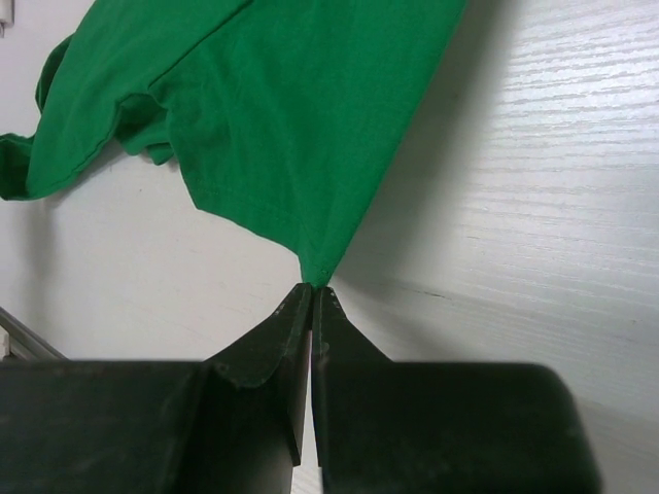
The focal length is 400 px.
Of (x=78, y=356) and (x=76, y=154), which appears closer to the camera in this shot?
(x=76, y=154)

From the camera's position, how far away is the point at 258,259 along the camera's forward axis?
0.237m

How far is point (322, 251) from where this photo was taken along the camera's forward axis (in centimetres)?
17.0

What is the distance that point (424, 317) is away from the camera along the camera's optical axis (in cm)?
17.4

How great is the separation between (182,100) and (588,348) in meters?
0.244

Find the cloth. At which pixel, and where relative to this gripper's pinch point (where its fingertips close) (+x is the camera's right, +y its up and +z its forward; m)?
[278,113], offset (-0.019, 0.085, 0.048)

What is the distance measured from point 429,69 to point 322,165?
0.195 feet

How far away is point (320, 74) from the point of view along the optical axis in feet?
0.600

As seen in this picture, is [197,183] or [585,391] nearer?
[585,391]

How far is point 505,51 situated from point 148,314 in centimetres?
29.9

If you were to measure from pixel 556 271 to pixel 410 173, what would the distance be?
6.9cm

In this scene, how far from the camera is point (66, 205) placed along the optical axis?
415 mm

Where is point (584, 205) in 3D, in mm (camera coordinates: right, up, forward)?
(86, 16, 136)

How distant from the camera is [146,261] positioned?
1.044 feet

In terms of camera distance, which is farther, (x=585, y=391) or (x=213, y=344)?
(x=213, y=344)

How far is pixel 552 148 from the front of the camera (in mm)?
141

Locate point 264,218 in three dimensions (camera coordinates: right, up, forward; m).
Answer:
(-0.036, 0.019, 0.224)

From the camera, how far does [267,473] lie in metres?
0.072
